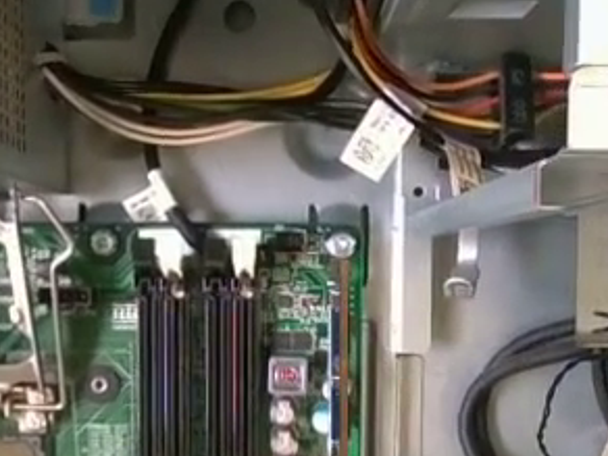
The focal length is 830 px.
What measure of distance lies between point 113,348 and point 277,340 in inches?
1.98

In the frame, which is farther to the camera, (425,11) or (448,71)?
(448,71)

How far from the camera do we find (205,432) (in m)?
0.24

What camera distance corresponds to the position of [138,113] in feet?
0.81

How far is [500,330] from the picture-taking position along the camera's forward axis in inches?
10.39

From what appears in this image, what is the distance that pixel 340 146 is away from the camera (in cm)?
26.2

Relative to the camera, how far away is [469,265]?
24.2 cm

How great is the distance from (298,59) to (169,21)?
0.04 metres

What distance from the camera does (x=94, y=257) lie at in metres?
0.25

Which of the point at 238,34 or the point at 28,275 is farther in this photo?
the point at 238,34

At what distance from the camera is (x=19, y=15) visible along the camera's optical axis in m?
0.22

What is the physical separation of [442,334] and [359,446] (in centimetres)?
4.6

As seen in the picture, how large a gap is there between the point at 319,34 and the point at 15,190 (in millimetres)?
105

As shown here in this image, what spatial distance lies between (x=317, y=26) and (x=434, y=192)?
0.207 feet

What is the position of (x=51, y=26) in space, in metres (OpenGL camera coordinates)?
(-0.074, 0.059, -0.247)

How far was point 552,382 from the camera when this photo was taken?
0.26m

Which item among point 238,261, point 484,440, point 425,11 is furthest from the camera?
point 484,440

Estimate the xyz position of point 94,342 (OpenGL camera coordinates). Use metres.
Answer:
(-0.064, -0.035, -0.247)

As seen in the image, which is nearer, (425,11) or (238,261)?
(425,11)

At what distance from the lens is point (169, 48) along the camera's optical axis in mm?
260

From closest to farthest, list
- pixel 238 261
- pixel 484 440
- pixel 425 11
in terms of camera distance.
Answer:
pixel 425 11 → pixel 238 261 → pixel 484 440

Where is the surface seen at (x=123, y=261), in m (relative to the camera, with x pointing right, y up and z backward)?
(-0.055, -0.010, -0.249)

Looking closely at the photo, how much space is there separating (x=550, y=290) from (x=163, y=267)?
0.403 feet
